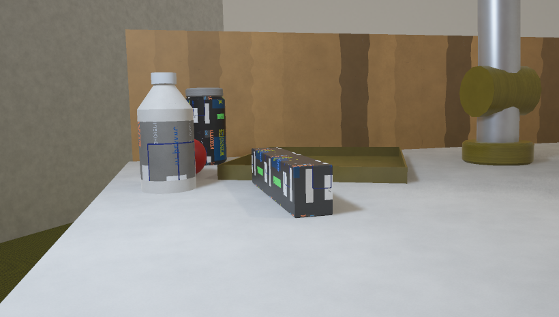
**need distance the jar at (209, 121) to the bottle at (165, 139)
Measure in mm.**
251 mm.

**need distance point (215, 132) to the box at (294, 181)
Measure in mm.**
403 mm.

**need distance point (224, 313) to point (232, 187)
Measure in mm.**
343 mm.

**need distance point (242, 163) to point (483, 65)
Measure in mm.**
418 mm.

